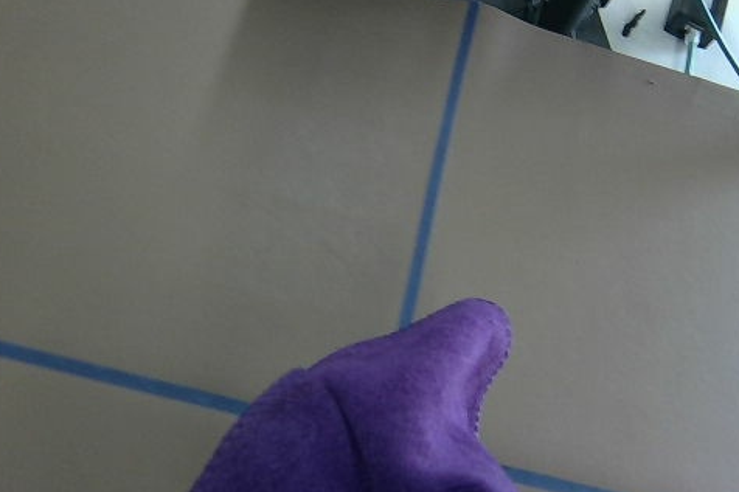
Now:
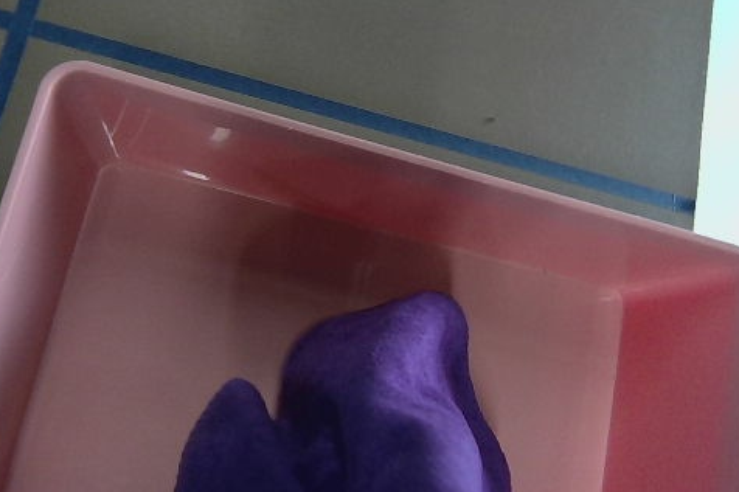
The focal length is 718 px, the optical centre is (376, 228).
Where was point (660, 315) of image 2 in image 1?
out of view
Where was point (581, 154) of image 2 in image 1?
out of view
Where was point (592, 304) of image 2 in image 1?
out of view
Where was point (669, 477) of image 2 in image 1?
out of view
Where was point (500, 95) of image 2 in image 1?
out of view
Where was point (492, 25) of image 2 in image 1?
[724, 416]
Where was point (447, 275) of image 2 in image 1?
out of view
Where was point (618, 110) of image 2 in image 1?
out of view
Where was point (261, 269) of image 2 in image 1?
out of view
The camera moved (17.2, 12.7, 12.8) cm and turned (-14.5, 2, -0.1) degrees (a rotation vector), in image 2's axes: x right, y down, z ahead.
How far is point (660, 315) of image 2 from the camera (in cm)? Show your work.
Match in image 1: out of view, so can't triangulate
Estimated depth ≈ 39.4 cm
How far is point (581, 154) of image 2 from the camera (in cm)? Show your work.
Match in image 1: out of view, so can't triangulate
Estimated depth ≈ 44.2 cm
